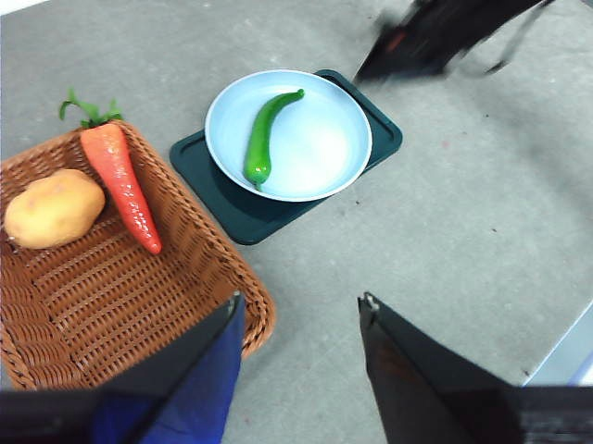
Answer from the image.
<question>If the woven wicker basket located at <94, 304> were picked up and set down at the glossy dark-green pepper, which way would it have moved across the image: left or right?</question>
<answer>Right.</answer>
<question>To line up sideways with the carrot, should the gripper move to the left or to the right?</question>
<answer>Left.</answer>
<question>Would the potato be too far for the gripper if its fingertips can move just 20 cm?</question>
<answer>Yes.</answer>
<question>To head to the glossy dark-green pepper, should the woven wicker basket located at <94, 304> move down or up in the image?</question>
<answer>Up.</answer>
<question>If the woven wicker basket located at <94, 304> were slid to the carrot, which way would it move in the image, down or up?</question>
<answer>Up.</answer>
